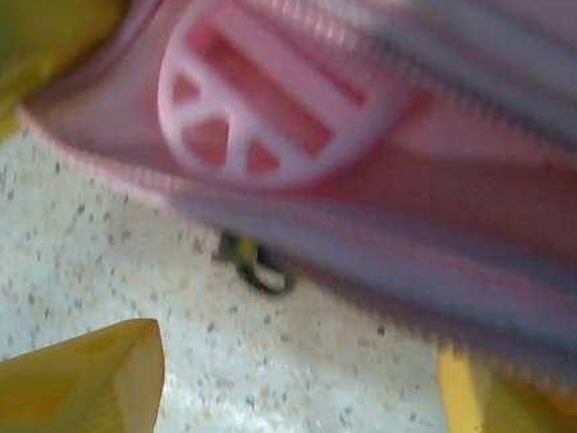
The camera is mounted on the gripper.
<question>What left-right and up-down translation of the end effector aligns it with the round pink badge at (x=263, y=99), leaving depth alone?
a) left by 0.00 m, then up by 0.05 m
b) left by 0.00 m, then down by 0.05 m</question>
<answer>a</answer>
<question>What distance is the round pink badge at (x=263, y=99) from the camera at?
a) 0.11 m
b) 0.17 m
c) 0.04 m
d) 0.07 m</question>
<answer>d</answer>
